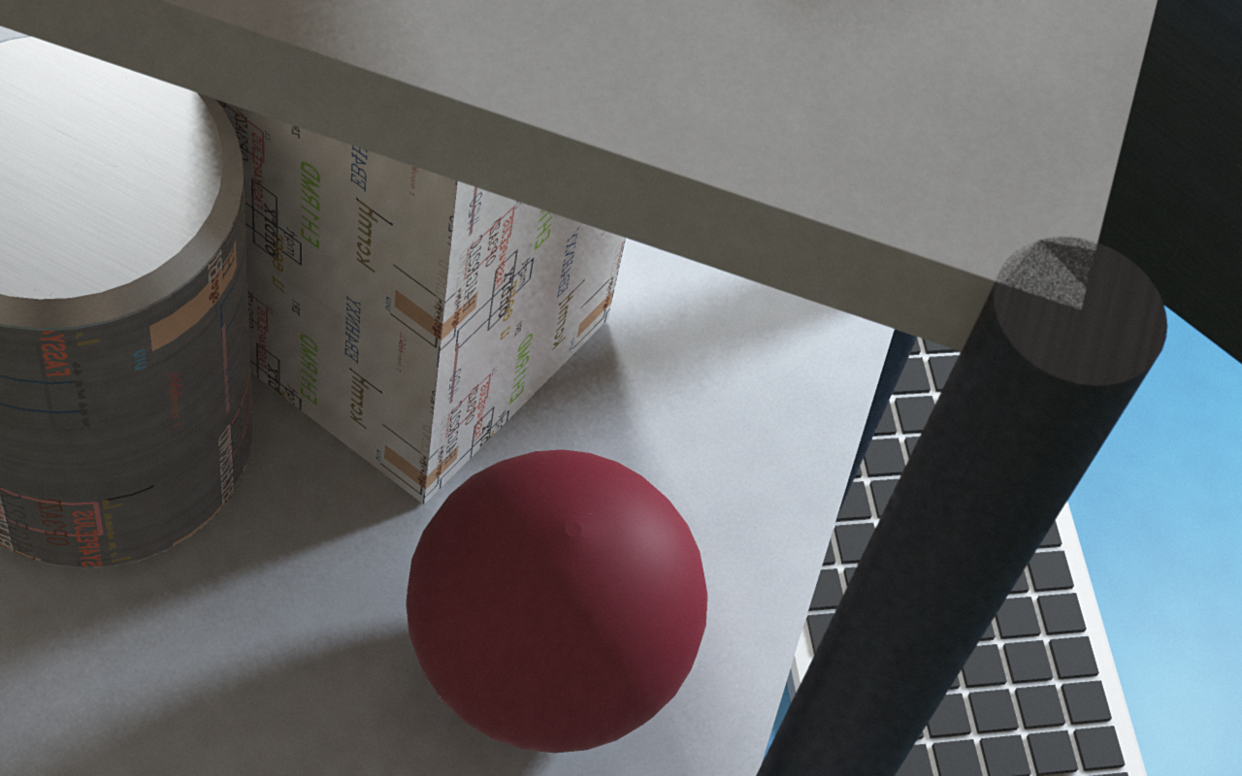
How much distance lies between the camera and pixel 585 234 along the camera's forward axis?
19.64 inches

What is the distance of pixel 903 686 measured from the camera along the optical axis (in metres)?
0.283

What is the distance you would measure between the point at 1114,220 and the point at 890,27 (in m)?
0.922

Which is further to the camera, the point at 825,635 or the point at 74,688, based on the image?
the point at 74,688

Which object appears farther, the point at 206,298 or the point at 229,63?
the point at 206,298

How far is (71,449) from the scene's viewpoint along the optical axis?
452mm

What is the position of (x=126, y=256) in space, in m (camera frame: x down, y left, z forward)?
(-0.026, 0.096, 0.419)

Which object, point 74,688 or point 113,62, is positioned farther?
point 74,688

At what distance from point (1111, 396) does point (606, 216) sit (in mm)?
58

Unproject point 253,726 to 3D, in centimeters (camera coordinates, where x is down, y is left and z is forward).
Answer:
(7.7, 8.3, 48.8)

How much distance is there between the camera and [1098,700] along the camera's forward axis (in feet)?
2.733

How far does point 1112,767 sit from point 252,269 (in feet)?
1.502

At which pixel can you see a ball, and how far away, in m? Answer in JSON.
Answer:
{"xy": [556, 600], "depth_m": 0.444}

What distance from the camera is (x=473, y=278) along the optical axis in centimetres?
45.4

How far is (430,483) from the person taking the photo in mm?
516

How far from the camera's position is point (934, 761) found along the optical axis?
2.671 feet

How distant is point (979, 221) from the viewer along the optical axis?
229 mm

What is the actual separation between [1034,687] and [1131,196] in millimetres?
369
